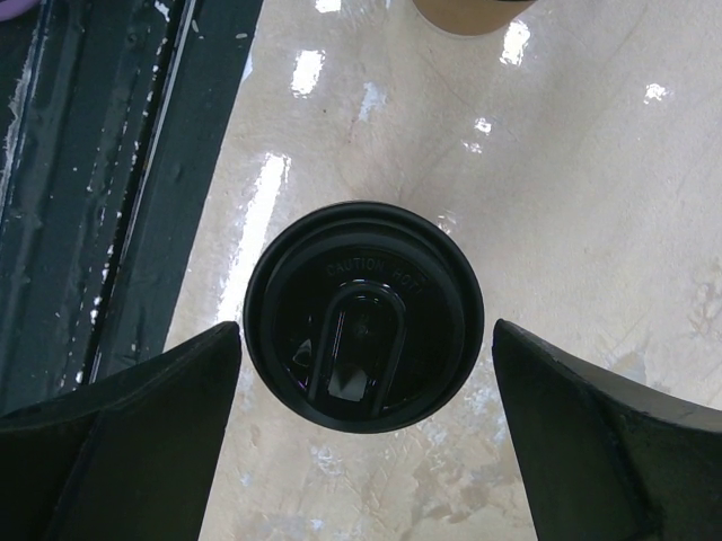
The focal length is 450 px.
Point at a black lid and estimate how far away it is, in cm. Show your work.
Position in the image: (364, 309)
Edge pixels: (257, 264), (470, 371)
Span in the image = sqrt((470 - 257)**2 + (371 - 264)**2) = 238 px
Physical span ~ 8.5 cm
Distance = focal length * physical span / span in the image = 450 * 8.5 / 238 = 16.1 cm
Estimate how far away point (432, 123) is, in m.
0.240
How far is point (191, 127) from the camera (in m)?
0.242
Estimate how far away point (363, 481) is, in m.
0.278
